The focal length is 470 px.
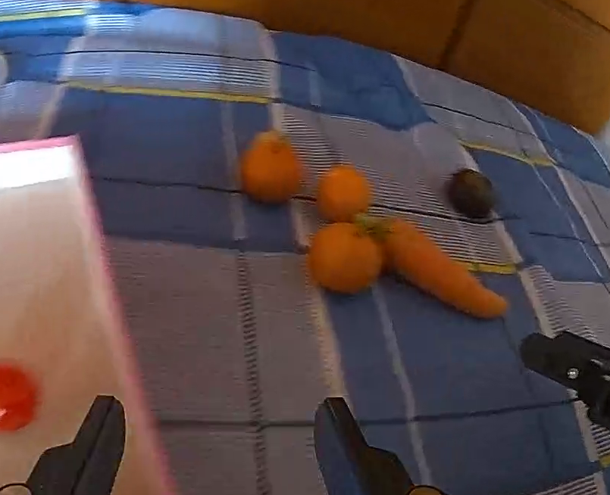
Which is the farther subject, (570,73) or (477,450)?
(570,73)

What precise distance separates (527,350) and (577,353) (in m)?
0.032

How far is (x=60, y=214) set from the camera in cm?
23.1

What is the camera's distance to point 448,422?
0.734ft

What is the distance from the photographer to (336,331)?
0.243m

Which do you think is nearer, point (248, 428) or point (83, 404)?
point (83, 404)

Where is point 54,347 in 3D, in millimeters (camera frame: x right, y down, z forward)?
(-110, 44, 181)

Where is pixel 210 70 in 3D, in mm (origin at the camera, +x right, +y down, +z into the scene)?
(-75, -153, 371)

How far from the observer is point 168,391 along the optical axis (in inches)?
7.45

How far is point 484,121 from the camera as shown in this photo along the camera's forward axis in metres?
0.479

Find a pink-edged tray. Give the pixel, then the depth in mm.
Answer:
(57, 312), 193 mm

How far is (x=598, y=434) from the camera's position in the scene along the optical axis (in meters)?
0.248

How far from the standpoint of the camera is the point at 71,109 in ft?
0.986

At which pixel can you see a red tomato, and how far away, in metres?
[3,393], 0.140 metres

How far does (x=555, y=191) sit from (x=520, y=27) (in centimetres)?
24.7

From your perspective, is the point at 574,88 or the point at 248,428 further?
the point at 574,88

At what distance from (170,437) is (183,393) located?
0.022 metres

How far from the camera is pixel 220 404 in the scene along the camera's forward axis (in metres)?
0.194

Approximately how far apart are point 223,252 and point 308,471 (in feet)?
0.420
